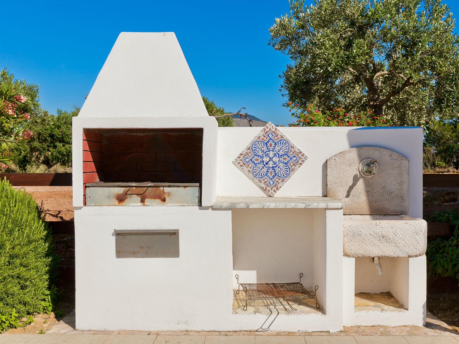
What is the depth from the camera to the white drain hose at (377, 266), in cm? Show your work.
Edges: (375, 256), (380, 275)
True size across the view ≈ 24.8 cm
Apparent size = √((380 - 375)² + (275 - 256)²) = 20 px
Focal length ≈ 320 px
Depth = focal length × true size / apparent size = 320 × 24.8 / 20 = 396.8 cm
